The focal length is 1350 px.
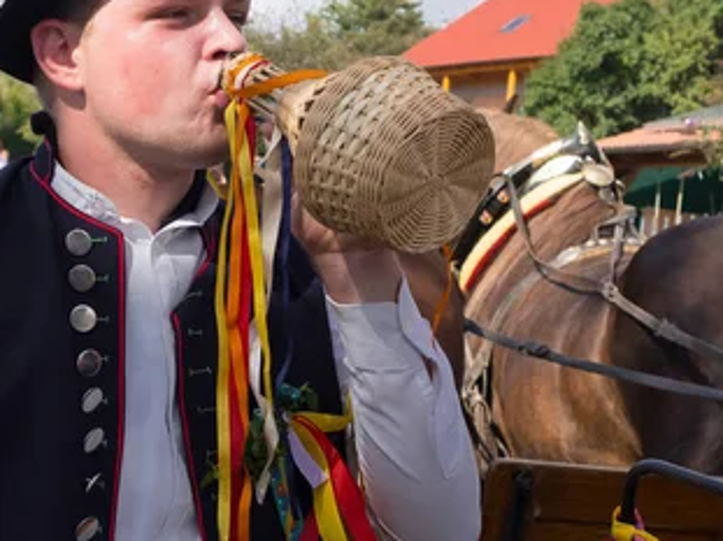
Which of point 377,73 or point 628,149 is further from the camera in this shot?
point 628,149

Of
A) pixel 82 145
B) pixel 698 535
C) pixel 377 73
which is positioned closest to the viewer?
pixel 377 73

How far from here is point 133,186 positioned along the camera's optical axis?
5.44ft

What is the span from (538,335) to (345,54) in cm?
4340

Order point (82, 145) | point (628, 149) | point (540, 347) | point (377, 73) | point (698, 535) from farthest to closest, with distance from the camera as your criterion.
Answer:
point (628, 149), point (540, 347), point (698, 535), point (82, 145), point (377, 73)

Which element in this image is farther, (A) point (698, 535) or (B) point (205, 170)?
(A) point (698, 535)

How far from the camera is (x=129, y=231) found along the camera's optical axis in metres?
1.64

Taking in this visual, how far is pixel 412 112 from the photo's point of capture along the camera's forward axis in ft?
4.36

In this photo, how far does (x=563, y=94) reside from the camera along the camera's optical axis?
33.1 meters

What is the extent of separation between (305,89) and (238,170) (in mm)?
179

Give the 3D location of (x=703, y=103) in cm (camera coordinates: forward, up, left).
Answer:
(3156, 395, -805)

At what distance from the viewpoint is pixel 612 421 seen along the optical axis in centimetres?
401

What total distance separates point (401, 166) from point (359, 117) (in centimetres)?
6

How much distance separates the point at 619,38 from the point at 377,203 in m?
32.6

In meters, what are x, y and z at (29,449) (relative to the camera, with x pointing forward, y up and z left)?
(1.49, -0.20, 0.36)

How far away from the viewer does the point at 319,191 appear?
1360 millimetres

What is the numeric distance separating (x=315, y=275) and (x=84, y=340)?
34 cm

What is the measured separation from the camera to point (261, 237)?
164 cm

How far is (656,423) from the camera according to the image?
373 centimetres

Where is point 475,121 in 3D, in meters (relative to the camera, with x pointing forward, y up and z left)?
(1.37, 0.15, -0.12)

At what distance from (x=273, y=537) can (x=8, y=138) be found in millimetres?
56652

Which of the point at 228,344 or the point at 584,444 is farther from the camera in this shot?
the point at 584,444

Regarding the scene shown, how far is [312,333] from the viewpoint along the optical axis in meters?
1.71
